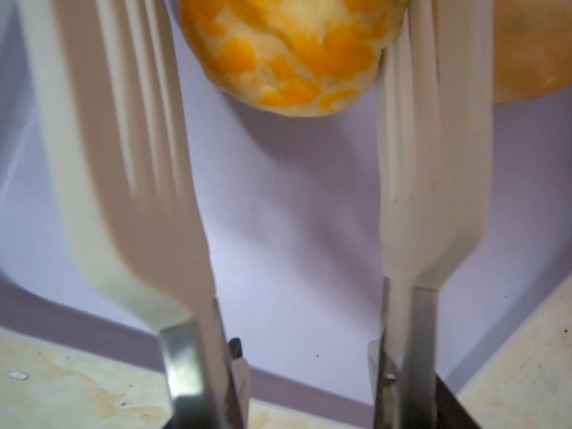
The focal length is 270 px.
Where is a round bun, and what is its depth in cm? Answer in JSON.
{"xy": [290, 28], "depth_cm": 6.4}
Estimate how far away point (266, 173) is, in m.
0.12
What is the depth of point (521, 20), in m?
0.09
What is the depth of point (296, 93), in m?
0.07
